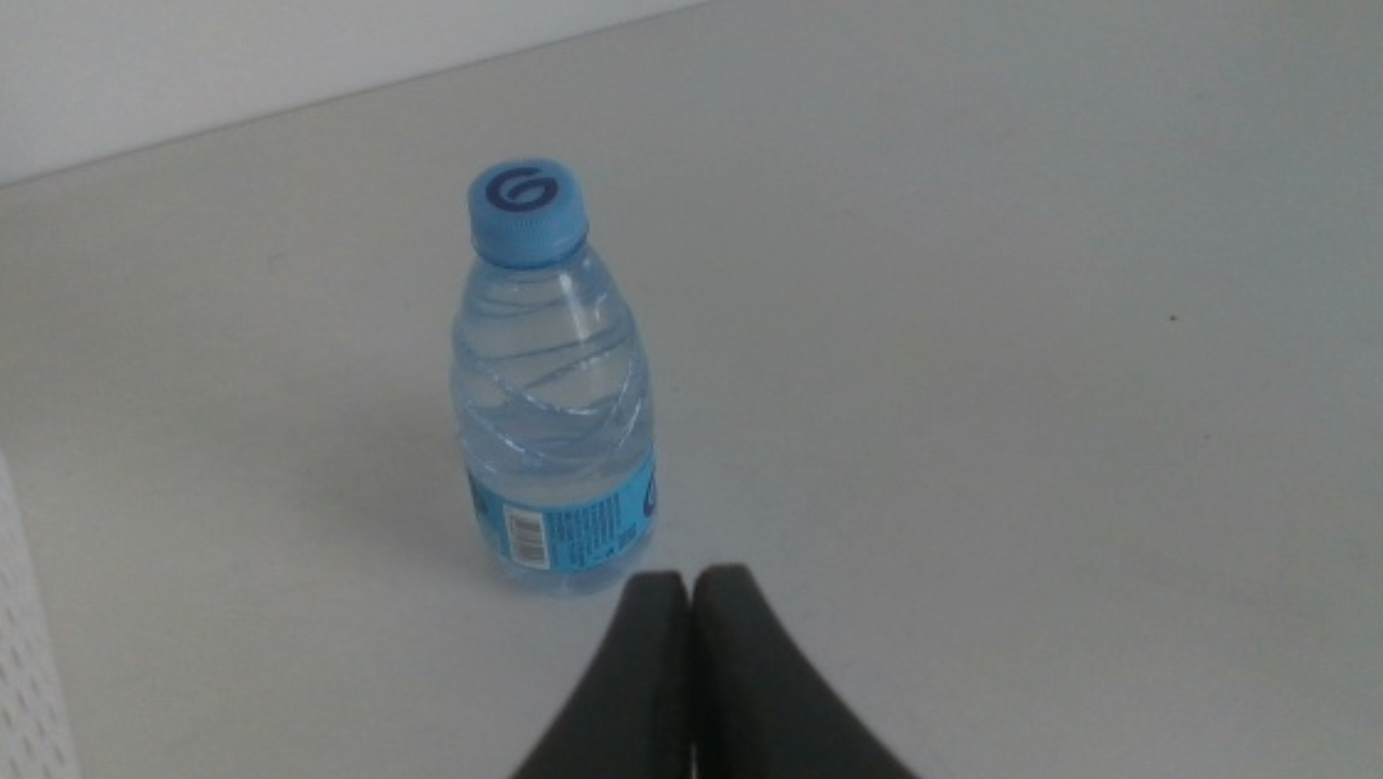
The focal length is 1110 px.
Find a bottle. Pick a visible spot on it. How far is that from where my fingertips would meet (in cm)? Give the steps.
Where the fingertips would meet: at (713, 637), depth ≈ 11.9 cm
Bottle: at (550, 380), depth ≈ 33.0 cm
Forward = object depth − fingertip depth = 33.0 − 11.9 = 21.1 cm
Right of the fingertips ≈ -4.2 cm
Down from the fingertips ≈ -2.5 cm
Distance = √(forward² + right² + down²) = √(21.1² + (-4.2)² + (-2.5)²) = 21.7 cm
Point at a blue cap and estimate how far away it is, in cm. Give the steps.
Position in the image: (528, 208)
Edge pixels: (471, 221), (583, 205)
Apparent size = √((583 − 471)² + (221 − 205)²) = 113 px
Real size ≈ 2.9 cm
Distance from the camera = focal length × real size ÷ apparent size = 1110 × 2.9 ÷ 113 = 28.5 cm
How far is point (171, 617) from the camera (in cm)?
39.2
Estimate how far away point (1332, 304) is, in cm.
49.1
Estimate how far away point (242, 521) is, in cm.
42.0
